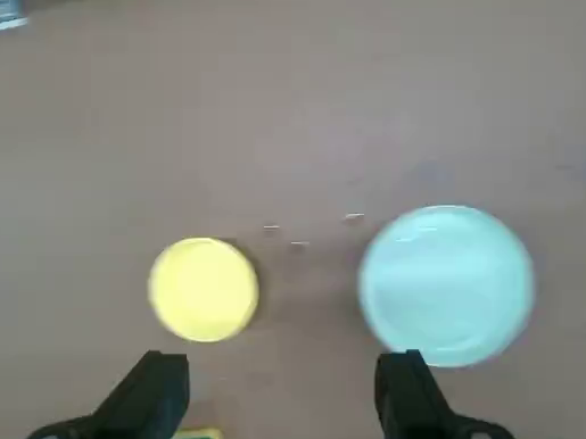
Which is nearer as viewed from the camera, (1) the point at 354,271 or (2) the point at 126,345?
(1) the point at 354,271

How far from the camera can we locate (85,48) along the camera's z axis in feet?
1.78

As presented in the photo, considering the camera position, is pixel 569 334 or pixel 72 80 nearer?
pixel 569 334

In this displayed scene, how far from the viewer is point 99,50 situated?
541 millimetres

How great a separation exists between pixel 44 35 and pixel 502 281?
61.9 cm

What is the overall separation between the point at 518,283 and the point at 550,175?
125 mm

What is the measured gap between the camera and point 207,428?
21.76 inches

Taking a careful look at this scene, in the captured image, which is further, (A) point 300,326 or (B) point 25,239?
(B) point 25,239

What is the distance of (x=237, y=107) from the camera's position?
521 millimetres

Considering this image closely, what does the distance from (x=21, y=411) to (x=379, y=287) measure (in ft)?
1.63

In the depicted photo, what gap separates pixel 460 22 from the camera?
0.48 metres

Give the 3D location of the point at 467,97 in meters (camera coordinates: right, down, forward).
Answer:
(0.194, -0.136, 0.482)

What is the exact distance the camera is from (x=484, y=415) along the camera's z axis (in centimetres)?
50.1

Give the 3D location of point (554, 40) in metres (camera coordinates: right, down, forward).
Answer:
(0.285, -0.195, 0.464)

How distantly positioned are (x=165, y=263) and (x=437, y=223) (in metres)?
0.31

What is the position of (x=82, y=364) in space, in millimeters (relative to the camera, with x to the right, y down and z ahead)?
(-269, 186, 572)

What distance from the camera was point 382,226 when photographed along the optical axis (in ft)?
1.66

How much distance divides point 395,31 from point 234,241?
304 mm

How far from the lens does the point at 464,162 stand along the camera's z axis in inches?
19.17

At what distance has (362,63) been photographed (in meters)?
0.50

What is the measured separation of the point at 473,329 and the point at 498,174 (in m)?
0.18
